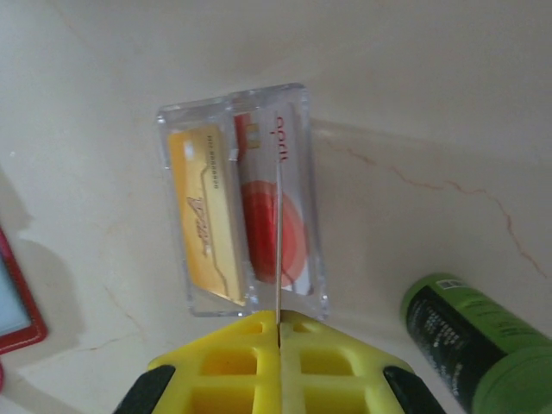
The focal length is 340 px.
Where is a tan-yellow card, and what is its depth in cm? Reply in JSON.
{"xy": [196, 150], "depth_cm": 16.6}
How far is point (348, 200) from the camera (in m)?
0.206
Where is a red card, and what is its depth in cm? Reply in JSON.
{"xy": [35, 332], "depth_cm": 21.5}
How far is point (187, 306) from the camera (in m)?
0.217
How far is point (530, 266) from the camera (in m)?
0.212
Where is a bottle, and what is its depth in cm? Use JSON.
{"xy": [492, 358], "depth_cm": 13.7}
